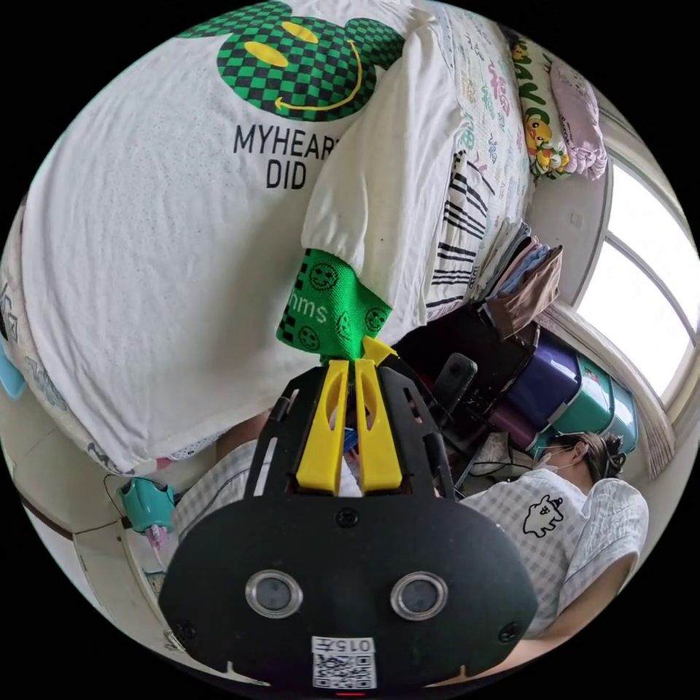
Question: how much further back is pixel <260, 199> compared to pixel <307, 397>
Answer: 2.3 centimeters

Question: Say whether pixel <209, 235> is located less than 26 centimeters from the camera that shot this.
Answer: yep

Question: So is pixel <369, 386> further from the camera than 15 centimeters, would you say?
Answer: nope

Question: Where along the depth axis is pixel <320, 387>, counting from the camera?
Answer: 9.9 centimeters

